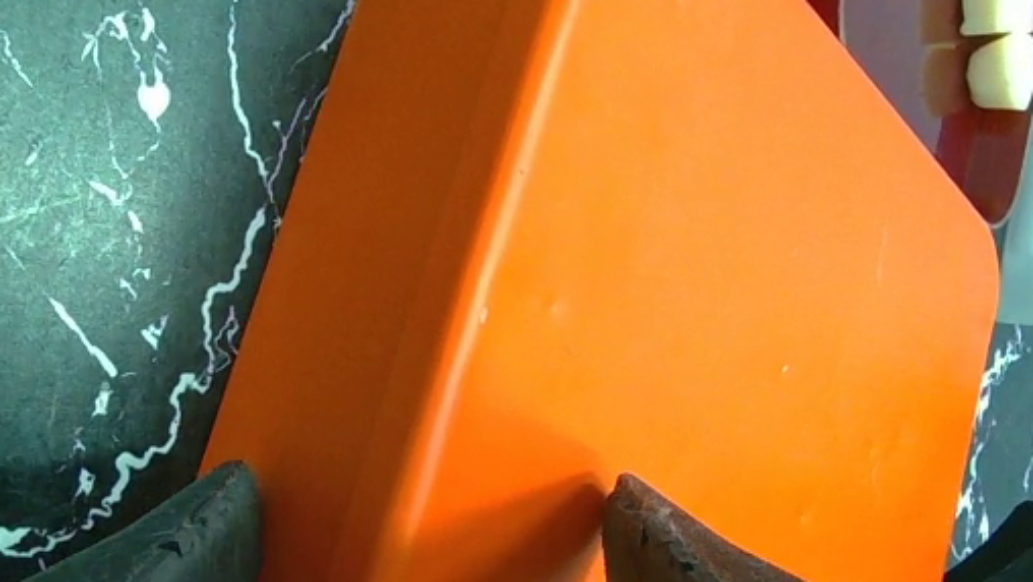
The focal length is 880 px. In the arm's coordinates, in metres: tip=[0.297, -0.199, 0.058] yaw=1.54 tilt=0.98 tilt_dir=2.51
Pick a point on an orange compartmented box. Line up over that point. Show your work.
Orange compartmented box: at (635, 265)
Going straight down, the gripper lands at: (430, 491)
Gap right in the picture ≈ 0.024 m
Gap up in the picture ≈ 0.038 m
Picture right, in the arm's axes = (cos(yaw), sin(yaw)) = (cos(1.54), sin(1.54)) = (0.031, 1.000)
Picture up, in the arm's axes = (-sin(yaw), cos(yaw)) = (-1.000, 0.031)
Move = gap right · picture right + gap up · picture up = 0.024 · (0.031, 1.000) + 0.038 · (-1.000, 0.031) = (-0.037, 0.025) m
Goal = tip + move = (0.297, -0.199) + (-0.037, 0.025) = (0.260, -0.174) m
Length of the move = √((-0.037)² + 0.025²) = 0.045 m
Already lined up (within 0.02 m)? 0.045 ≥ 0.02, so no
